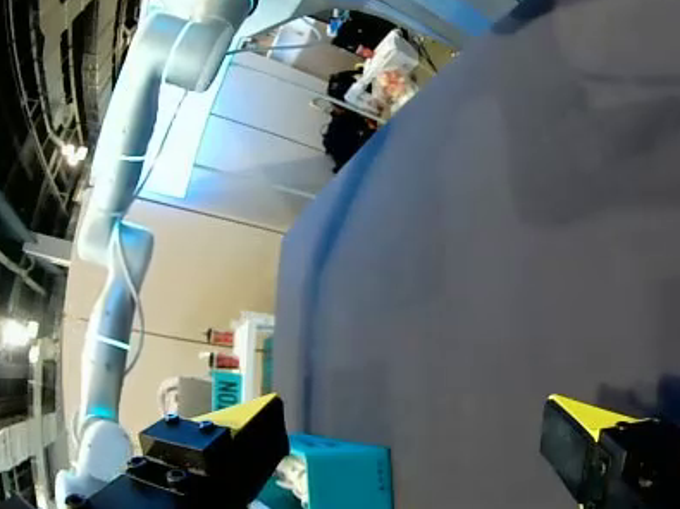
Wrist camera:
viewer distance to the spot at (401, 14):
814 mm
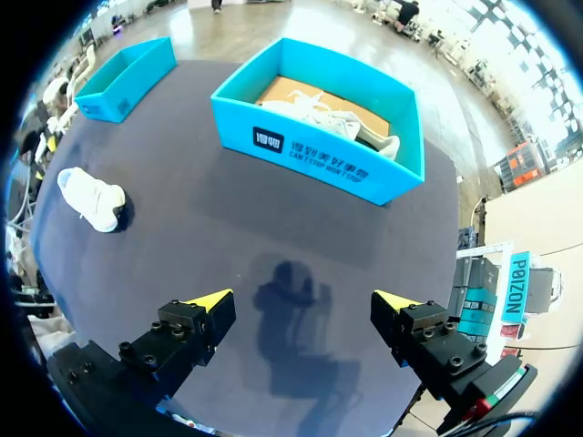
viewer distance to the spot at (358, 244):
371 mm
